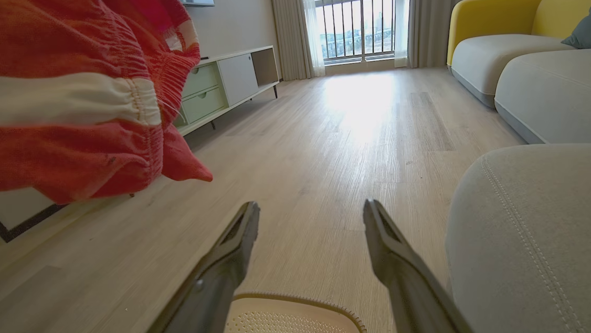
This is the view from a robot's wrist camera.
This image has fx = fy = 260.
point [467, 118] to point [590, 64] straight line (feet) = 2.1
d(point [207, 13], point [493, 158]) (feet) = 8.0
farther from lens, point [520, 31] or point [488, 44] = point [520, 31]
